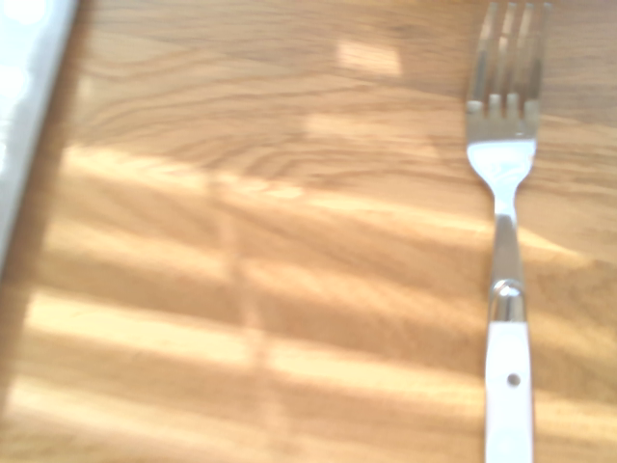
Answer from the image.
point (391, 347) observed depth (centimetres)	21.5
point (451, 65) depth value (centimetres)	21.9
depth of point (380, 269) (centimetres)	21.6
